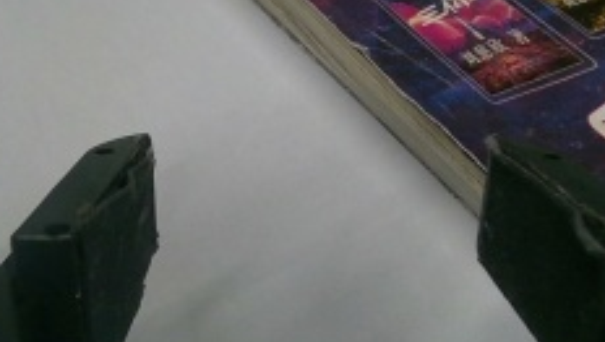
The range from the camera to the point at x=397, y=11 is 0.167 m.
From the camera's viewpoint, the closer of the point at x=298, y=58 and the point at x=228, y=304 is the point at x=228, y=304.
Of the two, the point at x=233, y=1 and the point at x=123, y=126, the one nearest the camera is the point at x=123, y=126.
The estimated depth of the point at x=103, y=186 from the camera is 0.075 m.
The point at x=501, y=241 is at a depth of 0.092 m.
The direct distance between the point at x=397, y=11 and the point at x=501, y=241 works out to 0.095 m.
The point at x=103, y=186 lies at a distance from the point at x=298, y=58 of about 0.098 m.
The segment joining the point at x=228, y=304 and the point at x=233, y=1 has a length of 0.096 m.
